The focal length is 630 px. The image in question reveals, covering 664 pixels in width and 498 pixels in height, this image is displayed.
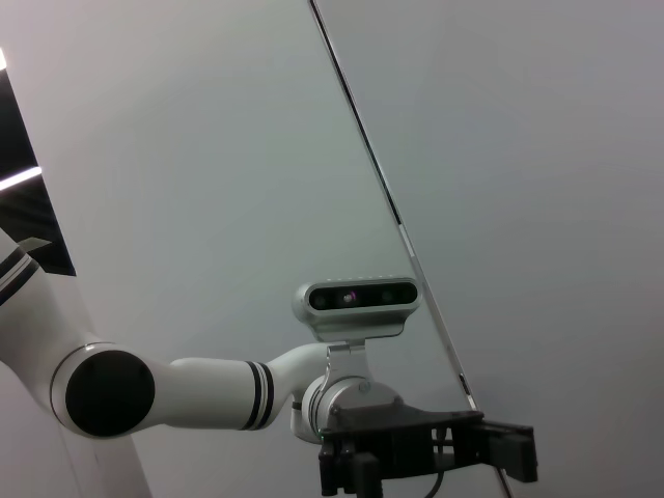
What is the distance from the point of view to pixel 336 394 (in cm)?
47.2

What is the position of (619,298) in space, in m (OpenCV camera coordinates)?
(0.299, 0.051, 0.675)

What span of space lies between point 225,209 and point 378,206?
0.586 feet

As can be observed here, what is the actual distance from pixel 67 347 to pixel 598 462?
0.532 metres

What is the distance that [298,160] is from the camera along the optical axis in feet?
2.373

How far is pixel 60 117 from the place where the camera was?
2.550 feet

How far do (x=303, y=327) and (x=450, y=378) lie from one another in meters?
0.172

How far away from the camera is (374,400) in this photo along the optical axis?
481 mm

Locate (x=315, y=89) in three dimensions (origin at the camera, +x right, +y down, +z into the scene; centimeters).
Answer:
(-2.7, -18.5, 72.4)

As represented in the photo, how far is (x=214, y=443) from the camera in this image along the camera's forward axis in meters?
0.726

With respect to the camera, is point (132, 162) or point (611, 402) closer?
point (611, 402)

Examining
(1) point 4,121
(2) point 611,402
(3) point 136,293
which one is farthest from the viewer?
(1) point 4,121

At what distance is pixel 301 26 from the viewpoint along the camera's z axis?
730 millimetres

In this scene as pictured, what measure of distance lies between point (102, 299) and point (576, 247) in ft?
1.792

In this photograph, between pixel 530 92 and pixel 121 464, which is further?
pixel 121 464

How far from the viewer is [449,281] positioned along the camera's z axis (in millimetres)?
692

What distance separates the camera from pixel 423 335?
69.2 centimetres

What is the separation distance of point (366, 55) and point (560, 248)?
0.306 m

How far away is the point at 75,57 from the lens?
2.556 ft

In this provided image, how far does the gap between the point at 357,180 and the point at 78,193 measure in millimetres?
341

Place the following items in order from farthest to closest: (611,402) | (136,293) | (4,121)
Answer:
1. (4,121)
2. (136,293)
3. (611,402)

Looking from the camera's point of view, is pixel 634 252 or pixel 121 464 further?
pixel 121 464

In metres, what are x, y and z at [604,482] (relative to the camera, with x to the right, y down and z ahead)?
(0.274, 0.240, 0.656)
